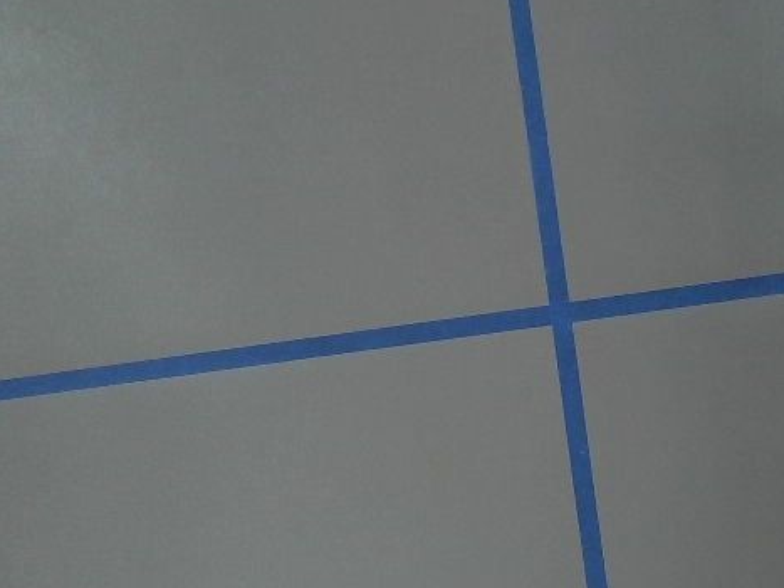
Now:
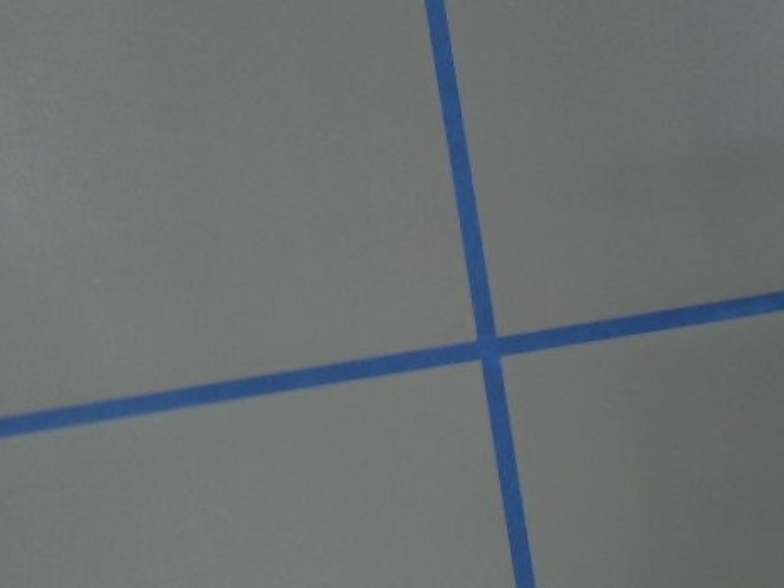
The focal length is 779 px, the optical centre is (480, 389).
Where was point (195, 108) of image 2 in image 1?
[267, 61]
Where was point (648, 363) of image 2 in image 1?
[726, 332]
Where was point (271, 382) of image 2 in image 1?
[338, 343]
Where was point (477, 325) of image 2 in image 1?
[549, 289]
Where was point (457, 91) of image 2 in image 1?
[534, 47]
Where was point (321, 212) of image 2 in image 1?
[392, 170]
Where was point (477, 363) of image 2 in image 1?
[548, 328]
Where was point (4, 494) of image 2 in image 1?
[71, 449]
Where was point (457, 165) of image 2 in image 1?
[533, 123]
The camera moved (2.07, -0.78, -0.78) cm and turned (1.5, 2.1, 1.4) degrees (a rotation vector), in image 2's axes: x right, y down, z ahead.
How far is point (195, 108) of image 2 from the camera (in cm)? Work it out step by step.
Match in image 1: (267, 61)
Lens distortion: small
Corrected for the turn = (267, 61) rotated by (-1.5, -2.1, -1.4) degrees = (231, 87)
Shift in x = 231 − 195 = 36 px
Pixels from centre = 231 − 480 = -249 px
Depth = (focal length × move right − pixels from centre × move ahead) / shift = (779 × 2.07 − (-249) × (-0.78)) / 36 = (1612.53 − 194.22) / 36 = 1418.31 / 36 = 39.4 cm
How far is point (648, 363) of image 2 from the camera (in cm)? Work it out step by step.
Match in image 1: (726, 332)
Lens distortion: small
Corrected for the turn = (726, 332) rotated by (-1.5, -2.1, -1.4) degrees = (693, 347)
Shift in x = 693 − 648 = 45 px
Pixels from centre = 693 − 480 = 213 px
Depth = (focal length × move right − pixels from centre × move ahead) / shift = (779 × 2.07 − 213 × (-0.78)) / 45 = (1612.53 − (-166.14)) / 45 = 1778.67 / 45 = 39.5 cm
